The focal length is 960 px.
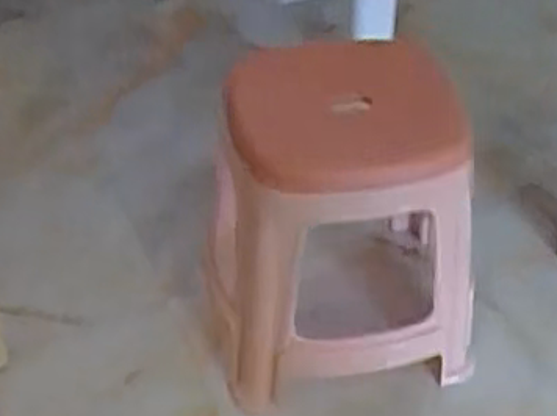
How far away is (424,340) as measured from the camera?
143.3 cm

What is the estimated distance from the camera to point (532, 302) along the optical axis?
1575mm

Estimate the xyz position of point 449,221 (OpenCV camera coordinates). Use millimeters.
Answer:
(238, 19, 1321)

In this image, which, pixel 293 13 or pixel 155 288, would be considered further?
pixel 293 13

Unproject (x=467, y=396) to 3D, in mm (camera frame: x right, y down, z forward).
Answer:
(291, 291, 1470)

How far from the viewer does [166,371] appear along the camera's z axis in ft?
5.059

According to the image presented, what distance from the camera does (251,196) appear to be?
1.334 meters

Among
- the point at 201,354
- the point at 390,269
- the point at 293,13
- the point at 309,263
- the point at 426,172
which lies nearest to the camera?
the point at 426,172

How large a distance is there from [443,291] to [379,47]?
1.212 feet

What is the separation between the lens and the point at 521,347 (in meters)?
1.523

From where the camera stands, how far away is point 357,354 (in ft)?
4.636

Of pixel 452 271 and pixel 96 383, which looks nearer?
pixel 452 271

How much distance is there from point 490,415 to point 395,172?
471 mm

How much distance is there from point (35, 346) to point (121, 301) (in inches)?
6.27

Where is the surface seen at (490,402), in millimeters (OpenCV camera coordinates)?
(328, 301, 1472)

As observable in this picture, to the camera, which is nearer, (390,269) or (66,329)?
(66,329)

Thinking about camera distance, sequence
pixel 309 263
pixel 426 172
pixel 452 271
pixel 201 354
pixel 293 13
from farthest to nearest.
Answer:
pixel 293 13 > pixel 309 263 > pixel 201 354 > pixel 452 271 > pixel 426 172

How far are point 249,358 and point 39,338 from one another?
385 millimetres

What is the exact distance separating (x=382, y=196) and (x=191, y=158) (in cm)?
68.0

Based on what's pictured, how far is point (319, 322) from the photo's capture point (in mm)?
1694

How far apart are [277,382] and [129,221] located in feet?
2.037

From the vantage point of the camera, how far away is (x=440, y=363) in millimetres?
1468

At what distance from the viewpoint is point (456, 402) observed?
1469 millimetres
